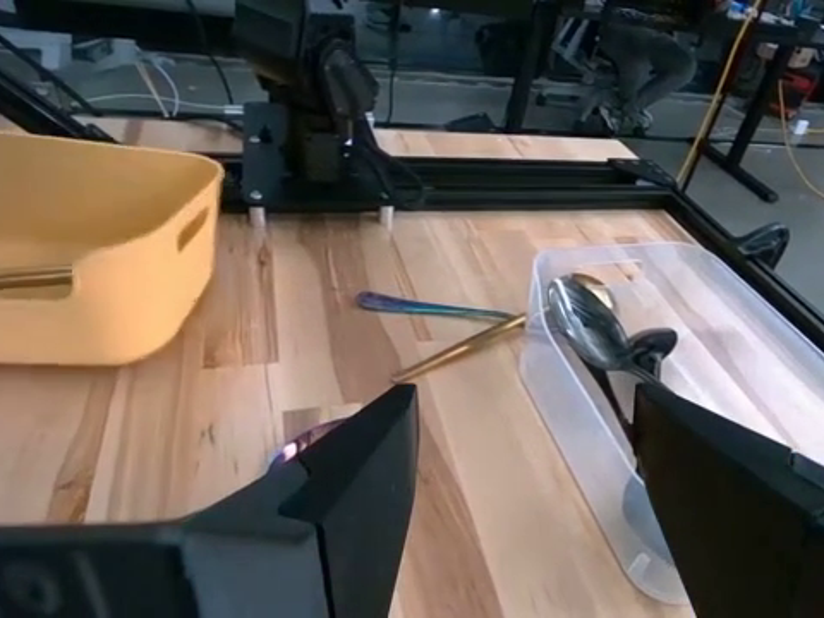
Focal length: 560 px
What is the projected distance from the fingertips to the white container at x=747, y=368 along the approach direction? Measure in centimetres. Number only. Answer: 27.9
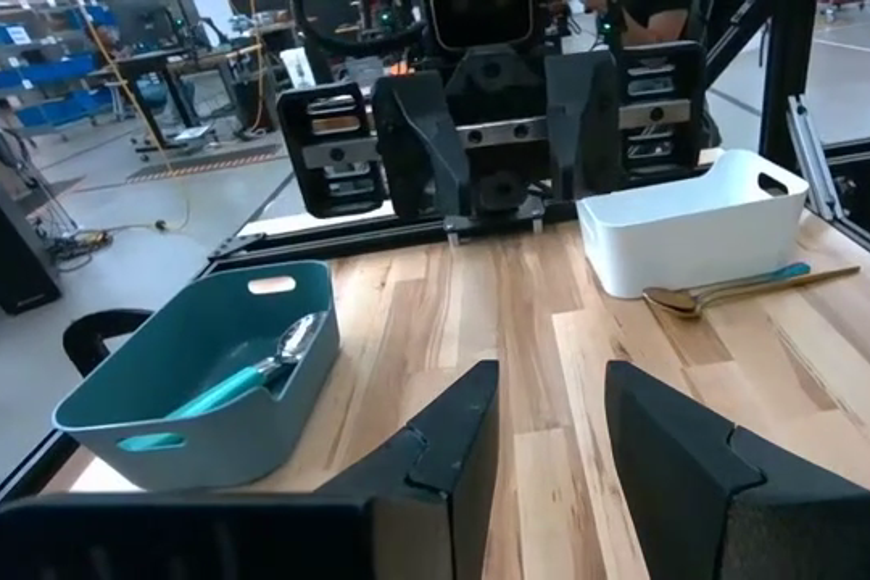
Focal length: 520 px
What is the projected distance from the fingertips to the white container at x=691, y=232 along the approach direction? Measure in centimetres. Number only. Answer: 35.6
